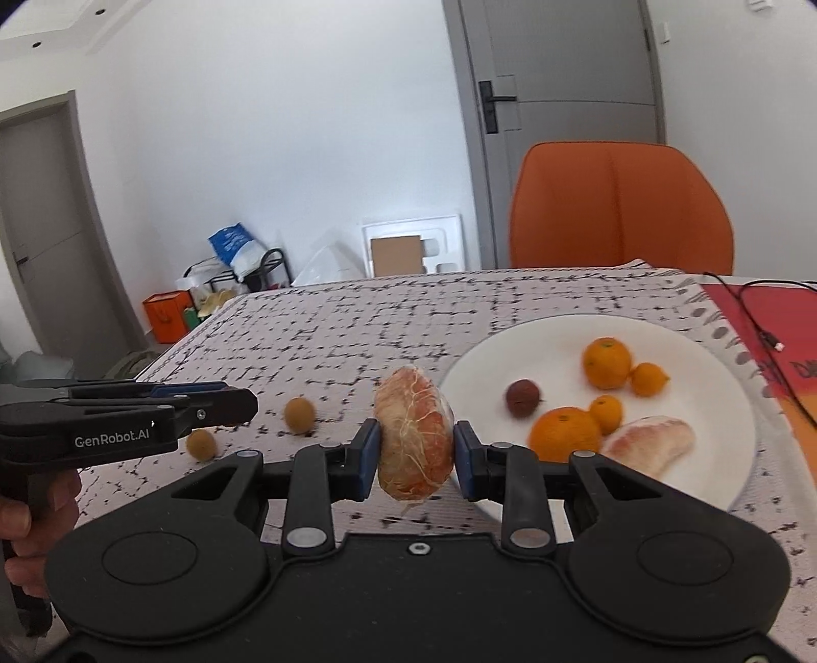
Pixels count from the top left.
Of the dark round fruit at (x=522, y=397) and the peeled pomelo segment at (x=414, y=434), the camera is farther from the dark round fruit.
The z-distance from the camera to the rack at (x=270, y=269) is 180 centimetres.
